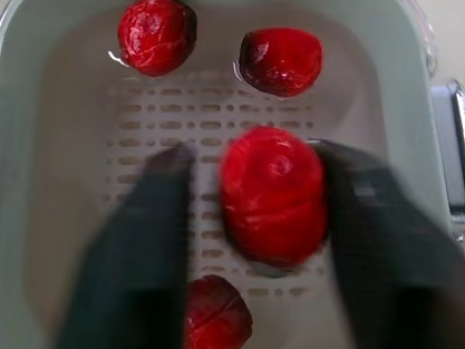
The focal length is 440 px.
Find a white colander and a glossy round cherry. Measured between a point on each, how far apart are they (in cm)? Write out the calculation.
White colander: pixel (31, 219), depth ≈ 14.9 cm
Glossy round cherry: pixel (158, 25), depth ≈ 14.7 cm
Offset in the image plane ≈ 7.9 cm
Depth offset = 14.9 - 14.7 = 0.2 cm
Straight-line distance = sqrt(offset in the image plane^2 + depth offset^2) = sqrt(7.9^2 + 0.2^2) = 7.9 cm
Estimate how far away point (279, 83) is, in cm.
15.7
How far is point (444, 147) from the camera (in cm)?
13.0
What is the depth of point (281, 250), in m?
0.081
